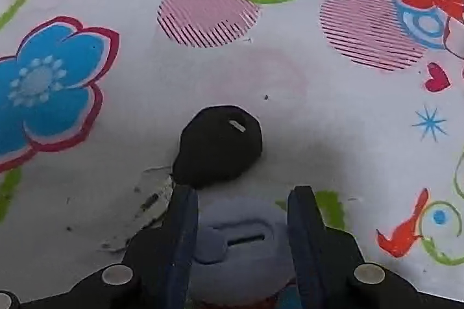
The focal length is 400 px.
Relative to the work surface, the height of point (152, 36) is 0.0 cm.
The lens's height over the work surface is 13.5 cm.
